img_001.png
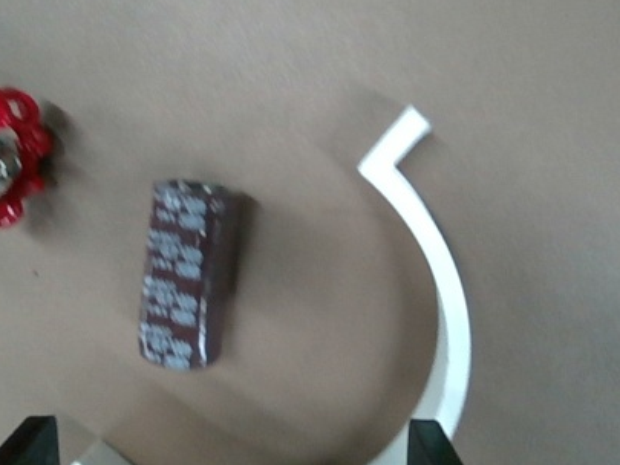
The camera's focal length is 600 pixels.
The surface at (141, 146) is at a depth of 8.5 in.
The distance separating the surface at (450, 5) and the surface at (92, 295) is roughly 6.6 in.
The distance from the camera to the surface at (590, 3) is 7.7 in.
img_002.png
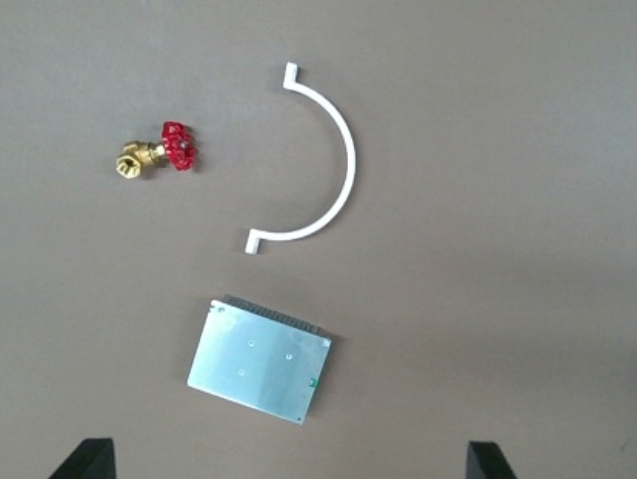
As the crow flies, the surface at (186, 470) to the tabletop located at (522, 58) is 22.8 in.
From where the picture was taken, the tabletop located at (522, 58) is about 23.7 in away.
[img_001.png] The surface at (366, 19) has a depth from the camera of 8.0 in.
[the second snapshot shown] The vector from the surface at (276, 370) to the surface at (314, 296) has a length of 3.5 in.
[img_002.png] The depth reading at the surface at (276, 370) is 24.4 in.
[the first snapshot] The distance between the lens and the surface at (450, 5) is 7.9 in.
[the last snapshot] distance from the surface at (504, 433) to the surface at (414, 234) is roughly 9.5 in
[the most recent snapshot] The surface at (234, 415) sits 26.3 in from the camera.
